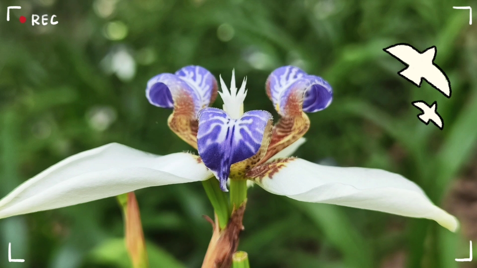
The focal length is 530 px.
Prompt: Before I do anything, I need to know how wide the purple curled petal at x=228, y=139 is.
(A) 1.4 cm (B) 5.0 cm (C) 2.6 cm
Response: (A) 1.4 cm

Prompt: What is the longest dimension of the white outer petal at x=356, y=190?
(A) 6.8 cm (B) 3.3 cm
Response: (B) 3.3 cm

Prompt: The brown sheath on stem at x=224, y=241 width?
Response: 0.5 cm

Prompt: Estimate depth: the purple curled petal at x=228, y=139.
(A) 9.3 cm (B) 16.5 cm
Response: (A) 9.3 cm

